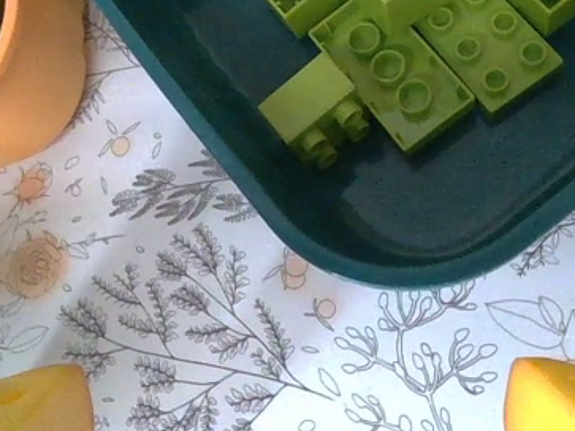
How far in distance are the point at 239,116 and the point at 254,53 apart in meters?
0.033

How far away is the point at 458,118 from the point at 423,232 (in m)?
0.044

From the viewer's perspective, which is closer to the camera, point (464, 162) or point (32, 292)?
point (464, 162)

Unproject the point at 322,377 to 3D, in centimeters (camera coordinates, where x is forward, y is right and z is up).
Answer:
(22.9, 1.3, -5.8)

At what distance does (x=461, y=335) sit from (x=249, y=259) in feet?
0.276

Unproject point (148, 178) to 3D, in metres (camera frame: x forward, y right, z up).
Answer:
(0.269, -0.060, 0.016)

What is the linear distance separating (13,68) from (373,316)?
0.163 m

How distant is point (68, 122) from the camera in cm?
28.8

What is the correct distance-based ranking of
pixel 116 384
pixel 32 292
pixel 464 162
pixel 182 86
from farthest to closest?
pixel 32 292, pixel 116 384, pixel 464 162, pixel 182 86

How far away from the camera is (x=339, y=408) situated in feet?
0.738

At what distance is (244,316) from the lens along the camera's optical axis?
24.3 cm

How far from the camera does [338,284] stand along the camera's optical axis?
0.767ft

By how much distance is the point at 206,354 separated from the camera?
24.4 cm

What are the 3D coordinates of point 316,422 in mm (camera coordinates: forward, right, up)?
(226, 10, -73)

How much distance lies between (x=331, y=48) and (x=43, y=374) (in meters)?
0.182

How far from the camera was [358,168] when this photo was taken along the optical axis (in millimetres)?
237

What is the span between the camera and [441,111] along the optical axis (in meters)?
0.223

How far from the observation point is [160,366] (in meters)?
0.249

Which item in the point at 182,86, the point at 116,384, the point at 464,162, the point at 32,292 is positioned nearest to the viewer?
the point at 182,86

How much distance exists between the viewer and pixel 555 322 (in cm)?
20.9

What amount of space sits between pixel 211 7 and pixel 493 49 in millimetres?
126

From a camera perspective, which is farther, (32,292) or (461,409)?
(32,292)
